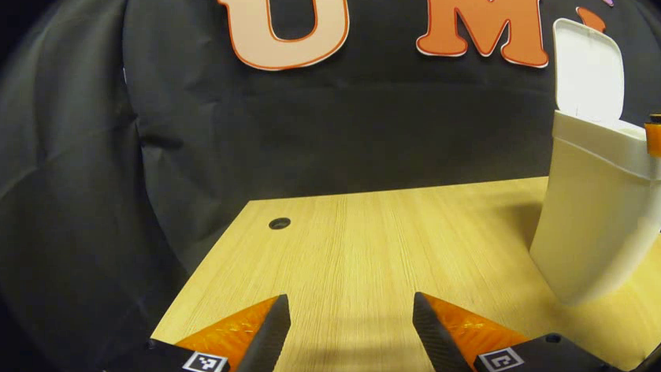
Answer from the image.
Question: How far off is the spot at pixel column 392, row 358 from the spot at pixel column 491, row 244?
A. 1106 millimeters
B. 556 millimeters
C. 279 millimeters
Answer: C

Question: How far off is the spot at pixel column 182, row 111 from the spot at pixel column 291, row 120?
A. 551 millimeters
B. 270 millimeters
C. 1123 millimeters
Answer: B

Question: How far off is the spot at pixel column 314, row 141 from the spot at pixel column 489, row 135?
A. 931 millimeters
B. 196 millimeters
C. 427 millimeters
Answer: C

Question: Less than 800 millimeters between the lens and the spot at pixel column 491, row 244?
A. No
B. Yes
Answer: B

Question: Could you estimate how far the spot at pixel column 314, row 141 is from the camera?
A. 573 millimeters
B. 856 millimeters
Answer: A

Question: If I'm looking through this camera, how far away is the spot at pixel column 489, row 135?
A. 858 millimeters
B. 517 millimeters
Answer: B

